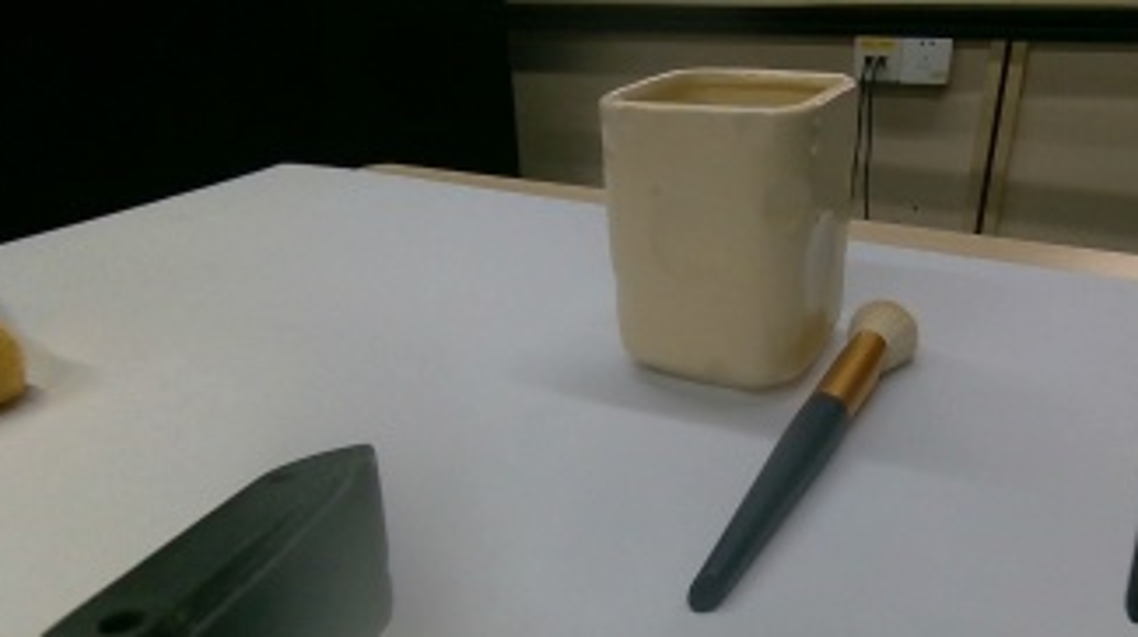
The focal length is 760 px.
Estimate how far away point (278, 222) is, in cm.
52.6
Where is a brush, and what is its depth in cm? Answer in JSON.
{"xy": [877, 351], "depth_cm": 29.5}
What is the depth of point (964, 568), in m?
0.22
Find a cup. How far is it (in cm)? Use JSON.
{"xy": [730, 141], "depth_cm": 25.0}
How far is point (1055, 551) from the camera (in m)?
0.22
